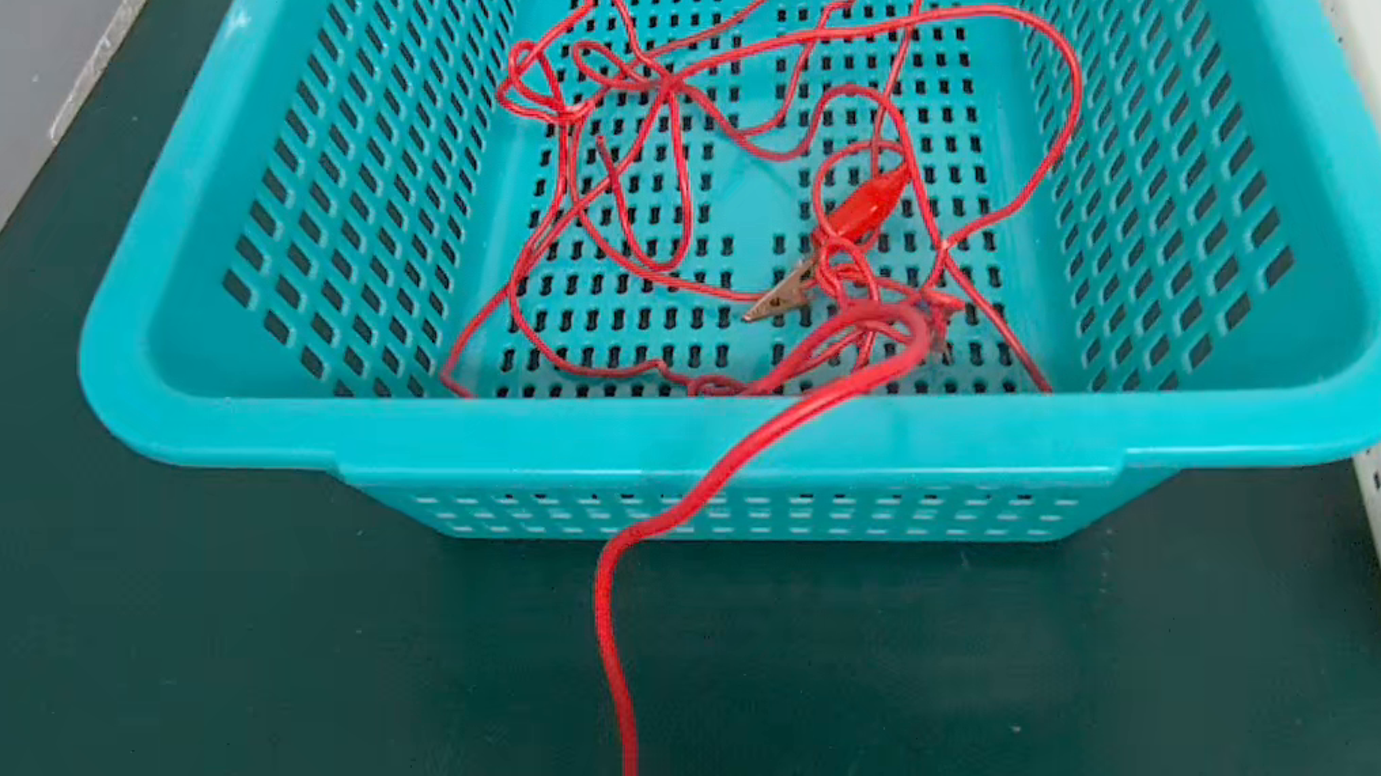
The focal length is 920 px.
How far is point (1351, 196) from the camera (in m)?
0.175
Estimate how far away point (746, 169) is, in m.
0.341
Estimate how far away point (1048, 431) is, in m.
0.155
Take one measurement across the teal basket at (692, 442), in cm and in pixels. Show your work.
True size: about 26.2 cm
Opposite edges: (178, 121), (1372, 121)
Size in the image = 1372 - 178 = 1194 px
